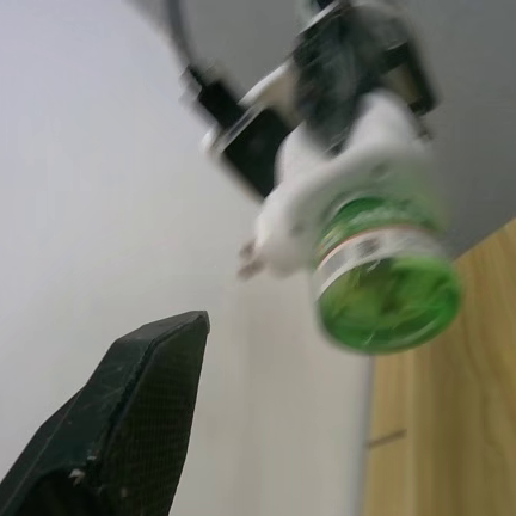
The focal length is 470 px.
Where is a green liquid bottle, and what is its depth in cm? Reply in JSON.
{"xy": [363, 250], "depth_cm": 12.4}
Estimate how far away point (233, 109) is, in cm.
23.3
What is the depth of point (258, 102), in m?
0.237
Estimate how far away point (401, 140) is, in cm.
14.6
